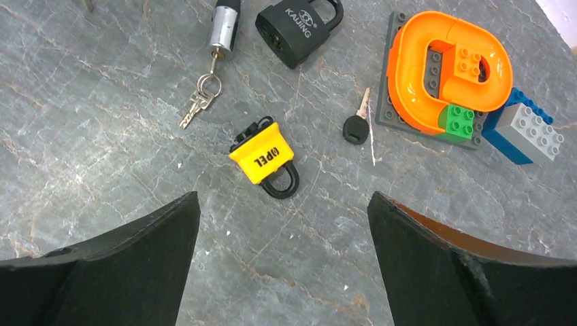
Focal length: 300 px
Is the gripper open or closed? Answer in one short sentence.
The gripper is open.
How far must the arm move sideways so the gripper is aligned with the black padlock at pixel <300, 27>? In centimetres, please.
right: 1.3
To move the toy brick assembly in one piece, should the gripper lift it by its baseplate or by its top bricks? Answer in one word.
Baseplate
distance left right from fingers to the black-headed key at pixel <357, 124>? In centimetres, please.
right: 7.2
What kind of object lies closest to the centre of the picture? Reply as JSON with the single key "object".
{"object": "padlock"}
